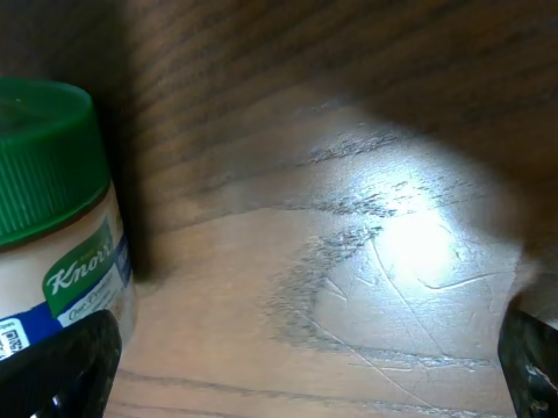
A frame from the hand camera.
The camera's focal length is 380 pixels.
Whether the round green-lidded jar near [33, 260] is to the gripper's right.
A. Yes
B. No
B
